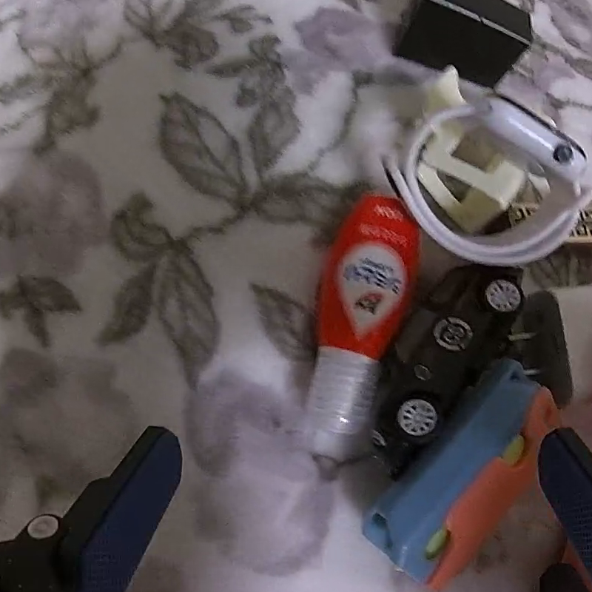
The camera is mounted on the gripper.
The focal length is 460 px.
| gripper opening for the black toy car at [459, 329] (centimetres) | 2.6 |
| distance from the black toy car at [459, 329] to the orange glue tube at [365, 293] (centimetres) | 3.0 |
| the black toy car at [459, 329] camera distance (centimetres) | 12.6 |
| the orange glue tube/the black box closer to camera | orange glue tube |
